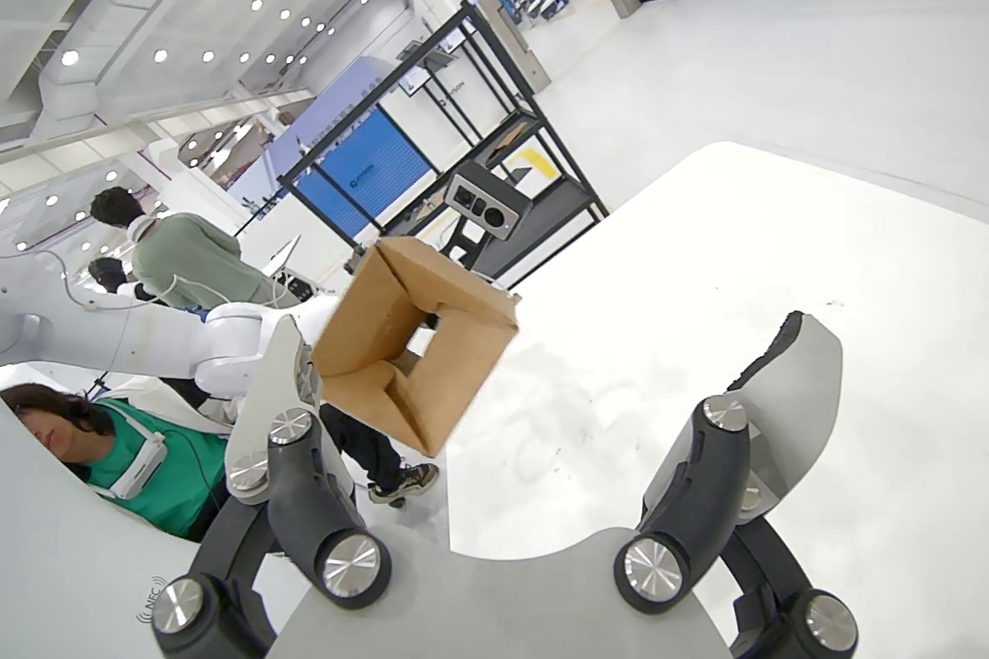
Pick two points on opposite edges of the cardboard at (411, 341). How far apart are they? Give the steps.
Actual size: about 7.8 cm
Edges: (340, 301), (483, 383)
Size in the image = sqrt((483 - 340)^2 + (383 - 301)^2) = 165 px
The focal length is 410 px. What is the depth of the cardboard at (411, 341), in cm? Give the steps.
Distance = focal length * actual size / size in the image = 410 * 7.8 / 165 = 19.4 cm
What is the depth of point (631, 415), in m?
0.42
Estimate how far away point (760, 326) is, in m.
0.39
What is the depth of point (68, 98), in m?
3.69
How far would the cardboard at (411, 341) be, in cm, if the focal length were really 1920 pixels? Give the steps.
Distance = focal length * actual size / size in the image = 1920 * 7.8 / 165 = 90.8 cm
